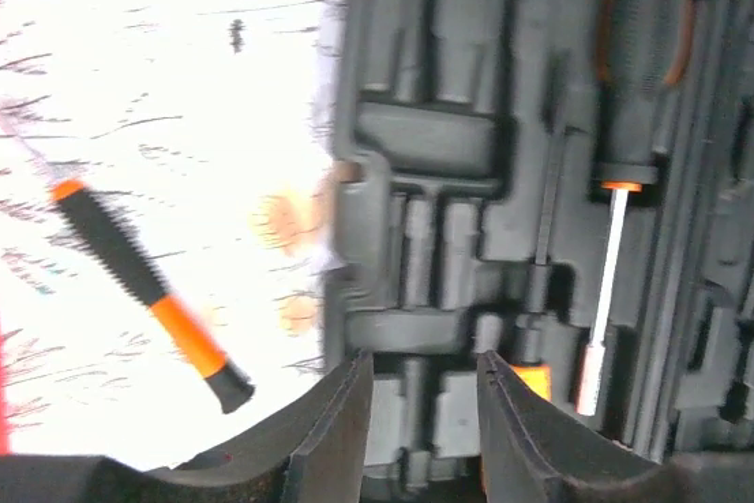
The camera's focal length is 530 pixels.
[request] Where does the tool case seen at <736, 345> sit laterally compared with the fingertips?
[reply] 15.0 centimetres right
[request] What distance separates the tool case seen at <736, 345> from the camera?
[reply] 25.5 centimetres
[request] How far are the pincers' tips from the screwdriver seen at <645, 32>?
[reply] 15.0 centimetres
